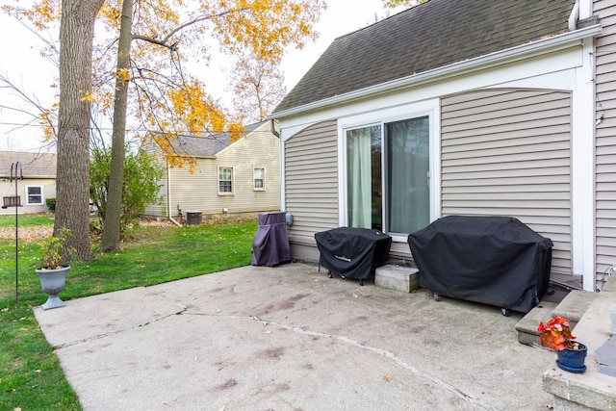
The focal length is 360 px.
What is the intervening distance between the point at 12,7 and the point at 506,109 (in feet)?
41.4

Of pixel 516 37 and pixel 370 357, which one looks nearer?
pixel 370 357

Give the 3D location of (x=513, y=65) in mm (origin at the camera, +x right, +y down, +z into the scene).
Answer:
(2444, -1660, 4242)

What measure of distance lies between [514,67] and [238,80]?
26.1 metres

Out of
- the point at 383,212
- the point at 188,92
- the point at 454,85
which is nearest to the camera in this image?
the point at 454,85

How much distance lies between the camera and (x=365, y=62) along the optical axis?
6.49 m

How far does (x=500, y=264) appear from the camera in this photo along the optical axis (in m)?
3.80

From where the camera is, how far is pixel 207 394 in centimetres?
250

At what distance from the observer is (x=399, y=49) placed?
19.8 feet

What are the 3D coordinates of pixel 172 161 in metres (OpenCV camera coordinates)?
(-4.17, -1.37, 11.01)

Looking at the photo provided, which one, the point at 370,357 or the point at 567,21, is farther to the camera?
the point at 567,21

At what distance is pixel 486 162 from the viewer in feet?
14.7

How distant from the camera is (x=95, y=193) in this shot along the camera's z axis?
32.2 feet

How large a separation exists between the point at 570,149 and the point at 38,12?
13.1 metres

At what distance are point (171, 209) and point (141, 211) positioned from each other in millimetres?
4997

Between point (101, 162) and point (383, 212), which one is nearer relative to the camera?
point (383, 212)

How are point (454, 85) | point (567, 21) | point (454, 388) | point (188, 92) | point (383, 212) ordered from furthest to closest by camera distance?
point (188, 92) → point (383, 212) → point (454, 85) → point (567, 21) → point (454, 388)

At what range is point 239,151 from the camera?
57.2 ft

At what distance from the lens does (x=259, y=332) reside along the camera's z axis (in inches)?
141

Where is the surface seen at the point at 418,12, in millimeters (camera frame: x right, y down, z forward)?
(2095, -3660, 6781)

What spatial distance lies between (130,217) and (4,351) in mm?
7817

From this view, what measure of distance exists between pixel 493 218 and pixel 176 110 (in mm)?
8617

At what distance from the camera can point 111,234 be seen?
8.72 m
